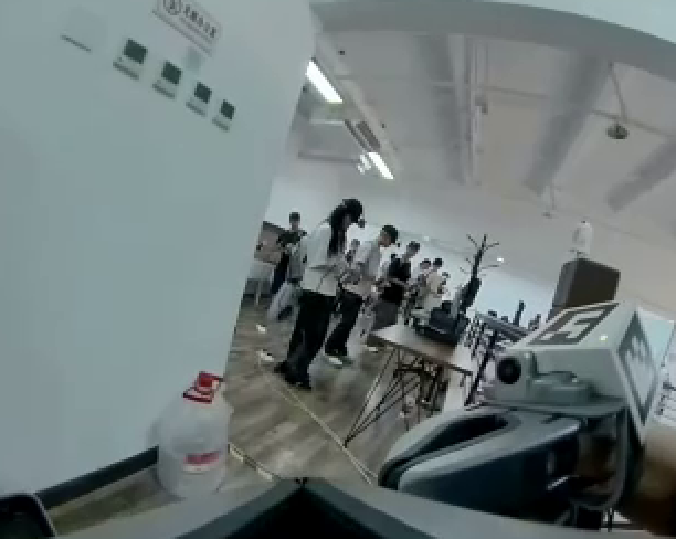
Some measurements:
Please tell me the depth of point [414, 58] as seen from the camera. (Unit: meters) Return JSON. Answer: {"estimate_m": 3.474}
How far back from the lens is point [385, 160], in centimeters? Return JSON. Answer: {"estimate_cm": 514.2}
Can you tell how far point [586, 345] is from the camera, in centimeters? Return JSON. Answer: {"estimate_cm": 15.9}
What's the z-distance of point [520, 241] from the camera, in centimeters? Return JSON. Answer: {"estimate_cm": 495.0}
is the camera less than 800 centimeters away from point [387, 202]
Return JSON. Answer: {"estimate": true}
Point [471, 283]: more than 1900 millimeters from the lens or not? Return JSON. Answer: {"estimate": true}
